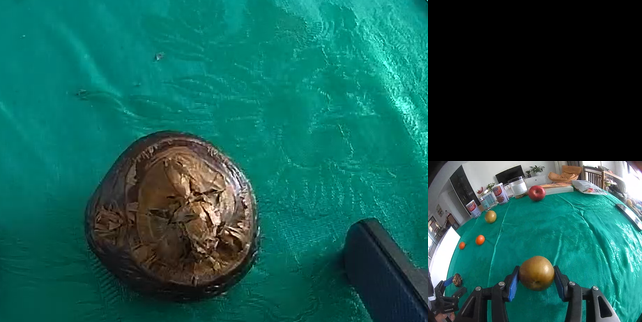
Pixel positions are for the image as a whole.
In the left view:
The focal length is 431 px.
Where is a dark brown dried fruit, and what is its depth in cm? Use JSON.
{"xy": [172, 212], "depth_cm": 9.1}
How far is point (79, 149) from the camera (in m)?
0.130
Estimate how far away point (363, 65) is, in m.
0.151
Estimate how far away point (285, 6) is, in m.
0.169
